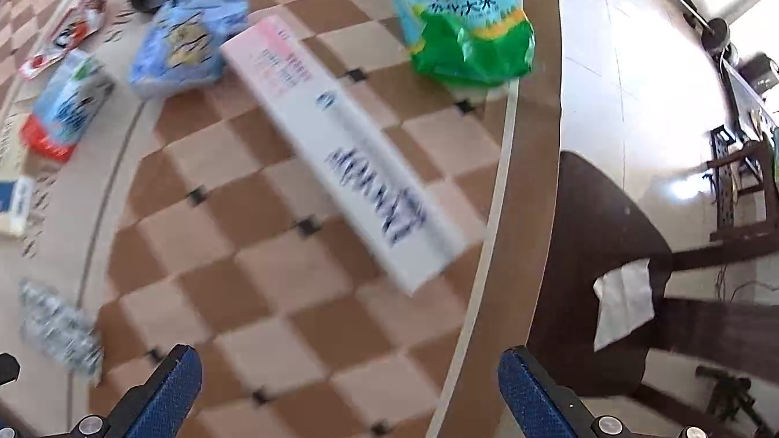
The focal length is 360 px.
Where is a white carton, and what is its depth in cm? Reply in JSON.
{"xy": [366, 175], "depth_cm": 21.5}
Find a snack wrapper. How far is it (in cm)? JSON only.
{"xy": [179, 55], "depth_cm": 25.7}
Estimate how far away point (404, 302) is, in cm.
24.3
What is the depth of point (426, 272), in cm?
21.0
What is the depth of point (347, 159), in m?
0.22
